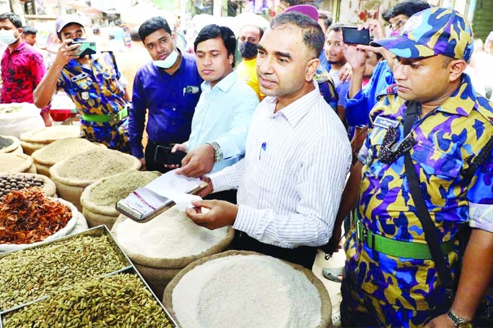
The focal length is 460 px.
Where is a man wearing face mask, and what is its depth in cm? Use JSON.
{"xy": [162, 94], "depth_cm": 256.2}
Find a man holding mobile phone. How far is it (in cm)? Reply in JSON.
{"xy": [218, 109], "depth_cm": 221.5}
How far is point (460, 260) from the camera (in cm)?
145.5
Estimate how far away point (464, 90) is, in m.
1.374
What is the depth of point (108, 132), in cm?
299.7
